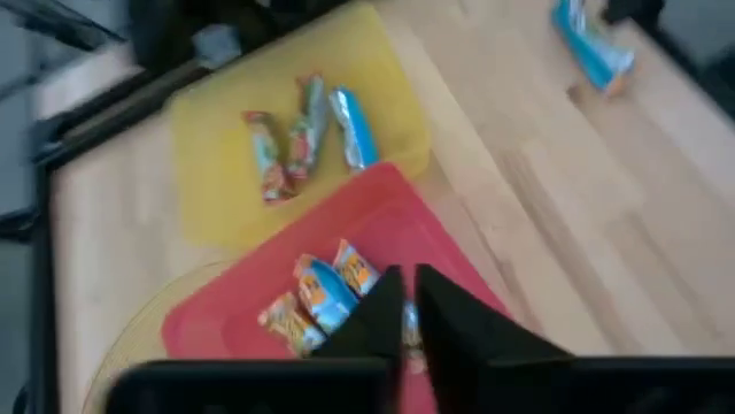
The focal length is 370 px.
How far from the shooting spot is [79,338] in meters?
0.415

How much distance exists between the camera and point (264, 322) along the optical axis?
0.338 metres

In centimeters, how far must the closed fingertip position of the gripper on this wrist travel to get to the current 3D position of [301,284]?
23.9

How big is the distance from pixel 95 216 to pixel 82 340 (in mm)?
147

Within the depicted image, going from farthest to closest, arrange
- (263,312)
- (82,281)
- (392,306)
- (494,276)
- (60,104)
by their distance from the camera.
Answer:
(60,104) → (82,281) → (263,312) → (494,276) → (392,306)

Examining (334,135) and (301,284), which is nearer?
(301,284)

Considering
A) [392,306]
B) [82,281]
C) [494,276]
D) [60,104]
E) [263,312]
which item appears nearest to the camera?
[392,306]

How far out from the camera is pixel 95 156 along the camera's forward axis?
489mm

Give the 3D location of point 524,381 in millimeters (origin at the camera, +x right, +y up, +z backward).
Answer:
(18, -20, -44)

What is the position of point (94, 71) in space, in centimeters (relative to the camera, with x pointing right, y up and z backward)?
(-38.2, 19.3, -51.0)

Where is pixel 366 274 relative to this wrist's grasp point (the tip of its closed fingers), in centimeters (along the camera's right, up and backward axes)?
(-1.3, -3.4, -20.6)

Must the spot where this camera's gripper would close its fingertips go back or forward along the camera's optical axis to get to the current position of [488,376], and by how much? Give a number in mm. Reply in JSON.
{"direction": "back", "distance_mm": 56}

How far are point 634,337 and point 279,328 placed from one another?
0.288m

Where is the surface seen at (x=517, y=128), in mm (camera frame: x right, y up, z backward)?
(139, 78, -350)

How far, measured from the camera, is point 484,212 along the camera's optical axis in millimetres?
337

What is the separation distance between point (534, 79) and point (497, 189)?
0.384ft

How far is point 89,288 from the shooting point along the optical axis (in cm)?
43.1

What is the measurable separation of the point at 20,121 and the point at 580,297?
0.730m

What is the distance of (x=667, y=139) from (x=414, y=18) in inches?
10.88

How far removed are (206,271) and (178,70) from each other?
0.840 ft

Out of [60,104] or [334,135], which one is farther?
[60,104]

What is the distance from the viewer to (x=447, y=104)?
37.6cm

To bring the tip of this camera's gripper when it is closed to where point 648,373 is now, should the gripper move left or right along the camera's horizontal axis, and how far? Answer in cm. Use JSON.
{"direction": "right", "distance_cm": 1.6}

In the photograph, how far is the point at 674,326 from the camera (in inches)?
10.84

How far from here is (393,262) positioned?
34.2 centimetres

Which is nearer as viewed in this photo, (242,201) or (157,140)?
(242,201)

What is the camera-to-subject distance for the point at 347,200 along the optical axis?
1.048ft
